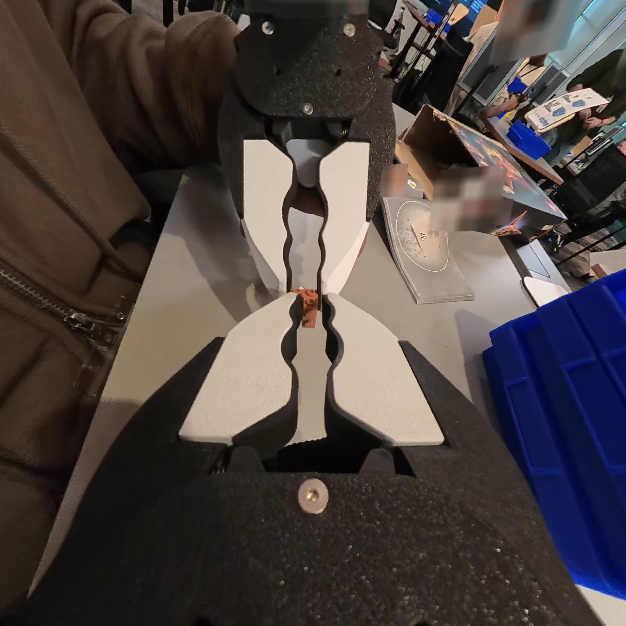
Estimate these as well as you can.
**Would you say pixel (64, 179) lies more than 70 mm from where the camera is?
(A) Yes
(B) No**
(A)

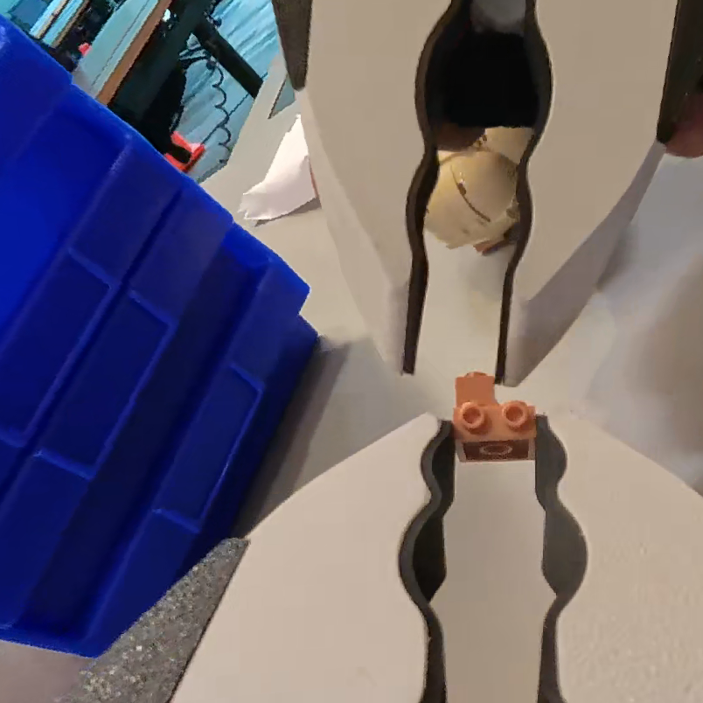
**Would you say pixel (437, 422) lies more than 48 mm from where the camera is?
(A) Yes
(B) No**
(A)

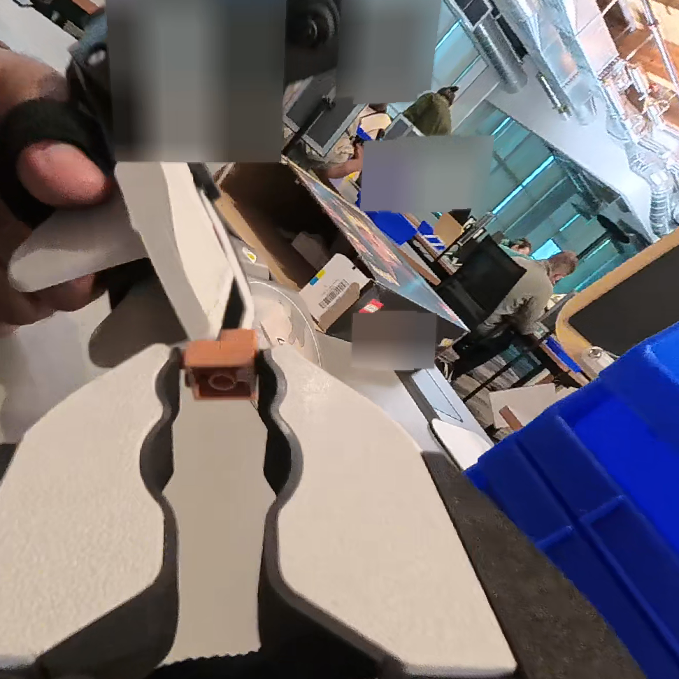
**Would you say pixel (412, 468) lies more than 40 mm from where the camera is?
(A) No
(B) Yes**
(B)

